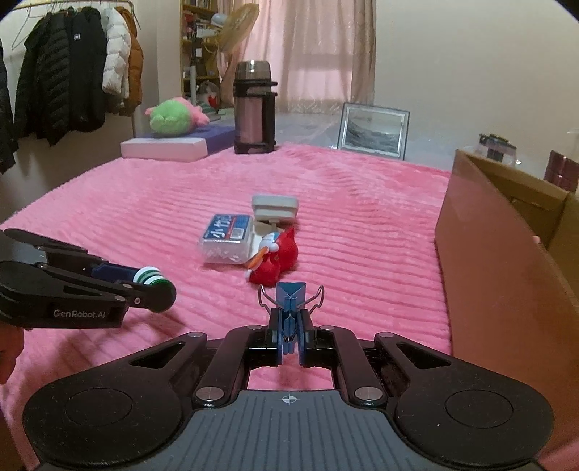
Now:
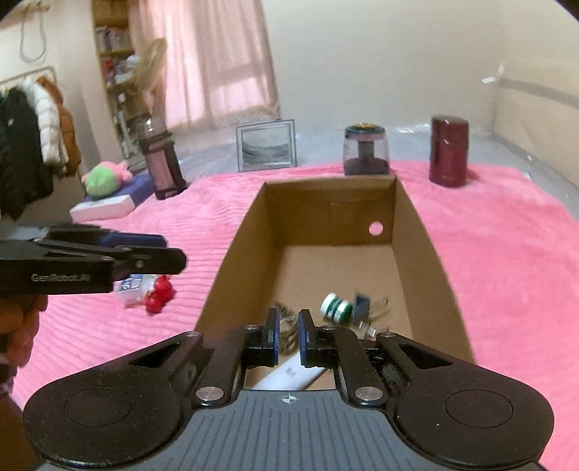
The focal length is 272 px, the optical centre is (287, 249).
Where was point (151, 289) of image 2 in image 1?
[271, 246]
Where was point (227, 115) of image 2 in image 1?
[301, 100]
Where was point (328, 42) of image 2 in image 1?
[435, 50]
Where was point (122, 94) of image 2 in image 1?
[199, 49]
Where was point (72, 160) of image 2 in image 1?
[132, 98]
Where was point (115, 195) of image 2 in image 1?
[184, 136]
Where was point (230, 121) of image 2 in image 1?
[304, 108]
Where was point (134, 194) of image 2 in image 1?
[209, 140]
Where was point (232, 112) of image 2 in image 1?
[307, 100]
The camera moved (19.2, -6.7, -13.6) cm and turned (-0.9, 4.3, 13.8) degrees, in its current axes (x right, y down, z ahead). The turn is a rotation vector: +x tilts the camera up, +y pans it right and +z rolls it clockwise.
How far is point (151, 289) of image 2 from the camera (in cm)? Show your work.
Same point in image 1: (271, 246)
Lens distortion: too large to triangulate
Depth ~ 41.4 cm
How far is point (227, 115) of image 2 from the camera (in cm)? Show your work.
Same point in image 1: (301, 100)
Lens distortion: too large to triangulate
Depth ~ 207.7 cm
